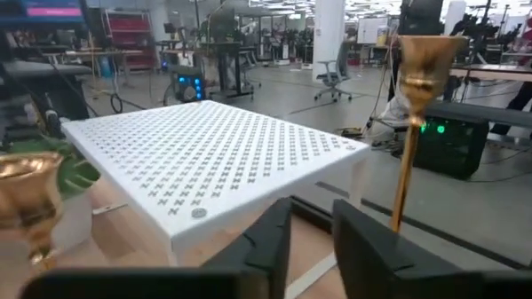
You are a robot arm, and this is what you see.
Horizontal move in the image needed to bring the brass cup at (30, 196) to the white perforated platform: right.
Along the camera's depth axis, the brass cup relative to the white perforated platform is closer.
